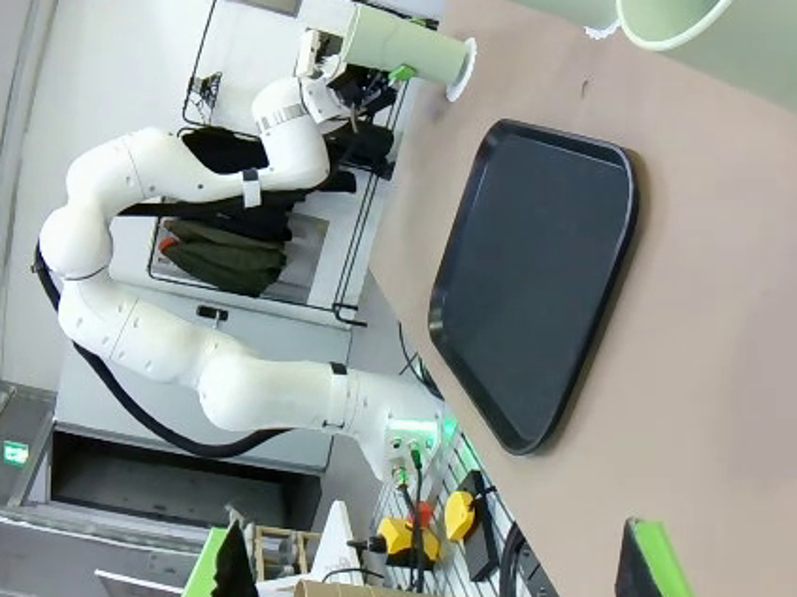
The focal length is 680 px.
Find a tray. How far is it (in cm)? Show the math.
Location: (537, 281)
Endpoints: (483, 416), (574, 137)
Size in pixels = sqrt((574 - 483)**2 + (416 - 137)**2) = 293 px
Actual size ~ 26.5 cm
Distance = focal length * actual size / size in pixels = 680 * 26.5 / 293 = 61.5 cm
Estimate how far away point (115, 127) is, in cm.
381.2
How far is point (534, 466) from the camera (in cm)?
55.1
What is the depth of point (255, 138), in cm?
392.5
